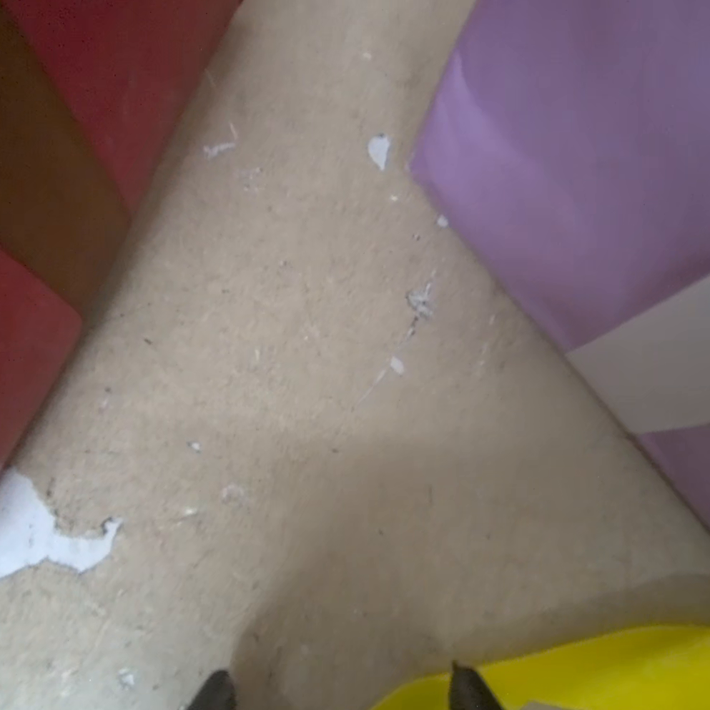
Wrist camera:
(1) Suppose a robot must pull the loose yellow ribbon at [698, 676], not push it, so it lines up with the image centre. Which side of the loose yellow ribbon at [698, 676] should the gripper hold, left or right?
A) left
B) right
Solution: A)
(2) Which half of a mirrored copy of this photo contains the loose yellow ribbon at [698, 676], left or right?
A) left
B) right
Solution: A)
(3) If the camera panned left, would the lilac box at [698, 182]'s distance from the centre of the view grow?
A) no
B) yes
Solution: B)
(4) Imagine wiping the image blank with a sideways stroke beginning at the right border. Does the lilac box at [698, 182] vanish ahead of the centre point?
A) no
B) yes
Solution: B)
